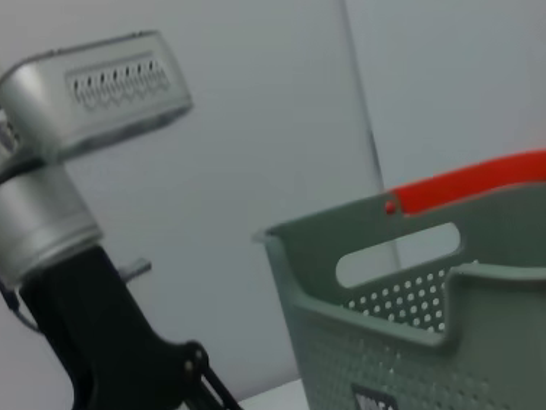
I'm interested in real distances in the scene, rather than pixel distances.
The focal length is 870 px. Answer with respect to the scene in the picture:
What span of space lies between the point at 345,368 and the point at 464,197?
0.776 ft

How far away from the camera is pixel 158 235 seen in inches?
35.63

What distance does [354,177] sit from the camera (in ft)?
3.199

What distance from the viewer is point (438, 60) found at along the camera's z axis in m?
0.824

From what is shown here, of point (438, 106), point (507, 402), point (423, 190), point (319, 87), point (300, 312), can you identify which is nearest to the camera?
point (507, 402)

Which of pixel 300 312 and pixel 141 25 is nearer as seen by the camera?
pixel 300 312

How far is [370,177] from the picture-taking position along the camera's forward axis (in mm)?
981

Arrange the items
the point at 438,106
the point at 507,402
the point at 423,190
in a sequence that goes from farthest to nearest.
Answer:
the point at 438,106
the point at 423,190
the point at 507,402

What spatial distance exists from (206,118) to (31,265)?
0.433 metres

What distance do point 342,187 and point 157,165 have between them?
0.684 ft

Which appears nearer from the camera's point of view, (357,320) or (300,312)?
(357,320)

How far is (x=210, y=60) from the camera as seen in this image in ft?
3.005

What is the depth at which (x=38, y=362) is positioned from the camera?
34.29 inches

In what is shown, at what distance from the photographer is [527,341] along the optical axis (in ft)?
1.130

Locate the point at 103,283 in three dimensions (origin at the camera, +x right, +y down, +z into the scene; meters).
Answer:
(-0.101, 0.047, 0.527)

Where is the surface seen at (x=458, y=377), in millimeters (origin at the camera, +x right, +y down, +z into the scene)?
(85, 79, 399)

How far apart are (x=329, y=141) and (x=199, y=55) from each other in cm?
16.9

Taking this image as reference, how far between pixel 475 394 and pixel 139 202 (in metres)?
0.562

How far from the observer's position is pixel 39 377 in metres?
0.872

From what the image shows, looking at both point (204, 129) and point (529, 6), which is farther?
point (204, 129)

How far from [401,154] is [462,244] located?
23.5 centimetres

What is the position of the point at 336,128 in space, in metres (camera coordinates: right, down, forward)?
(0.070, -0.085, 0.965)

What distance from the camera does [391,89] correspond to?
91.1 centimetres
